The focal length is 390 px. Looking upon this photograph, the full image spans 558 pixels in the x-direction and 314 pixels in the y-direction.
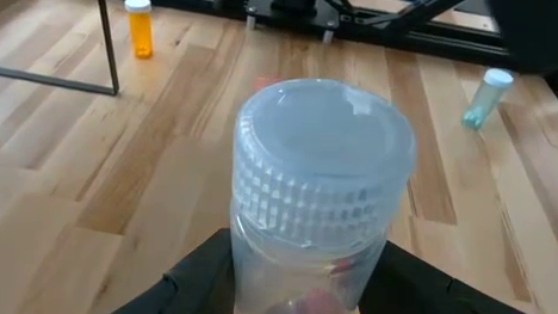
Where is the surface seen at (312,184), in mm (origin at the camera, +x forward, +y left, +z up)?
(65, -6, -5)

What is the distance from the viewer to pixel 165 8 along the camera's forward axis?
55.4cm

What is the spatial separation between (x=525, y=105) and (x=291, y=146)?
1.737ft

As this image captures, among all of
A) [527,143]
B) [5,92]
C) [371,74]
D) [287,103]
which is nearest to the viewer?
[287,103]

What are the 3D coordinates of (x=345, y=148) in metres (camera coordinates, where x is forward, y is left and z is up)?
(0.072, -0.012, 0.001)

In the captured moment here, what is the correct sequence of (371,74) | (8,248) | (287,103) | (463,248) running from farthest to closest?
(371,74) → (463,248) → (8,248) → (287,103)

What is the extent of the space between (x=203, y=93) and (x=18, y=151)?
0.18 m

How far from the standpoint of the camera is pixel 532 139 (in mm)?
447

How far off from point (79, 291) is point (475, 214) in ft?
1.07

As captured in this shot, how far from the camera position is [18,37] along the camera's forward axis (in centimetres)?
45.3

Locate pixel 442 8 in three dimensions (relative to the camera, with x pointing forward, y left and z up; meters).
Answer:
(0.515, -0.211, 0.190)

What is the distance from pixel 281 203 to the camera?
69 millimetres

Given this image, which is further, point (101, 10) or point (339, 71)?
point (339, 71)

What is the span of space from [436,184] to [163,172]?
252 mm

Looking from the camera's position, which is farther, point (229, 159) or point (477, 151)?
point (477, 151)

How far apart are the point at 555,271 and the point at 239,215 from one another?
13.40 inches

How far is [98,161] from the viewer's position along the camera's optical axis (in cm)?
32.9

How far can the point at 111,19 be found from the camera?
0.51 m

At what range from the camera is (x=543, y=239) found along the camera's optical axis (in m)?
0.34

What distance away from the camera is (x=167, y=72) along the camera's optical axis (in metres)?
0.44

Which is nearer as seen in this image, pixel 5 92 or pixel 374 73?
pixel 5 92

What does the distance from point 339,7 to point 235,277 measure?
52.0cm

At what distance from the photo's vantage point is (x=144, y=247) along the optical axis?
0.905 ft
